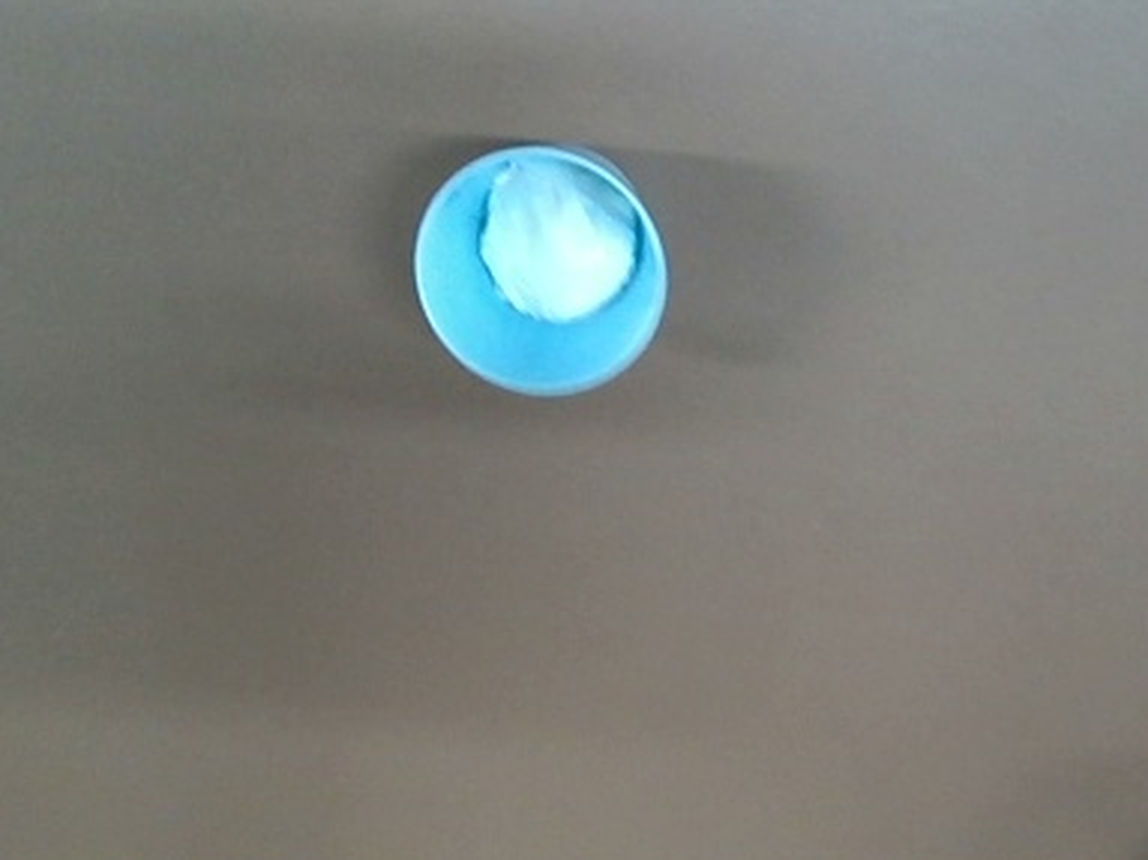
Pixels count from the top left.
Could you tell me the width of the blue cup at (535, 355)?
About 0.083 metres.
Checking: how far is the blue cup at (535, 355) from my camera right now?
About 0.398 metres.
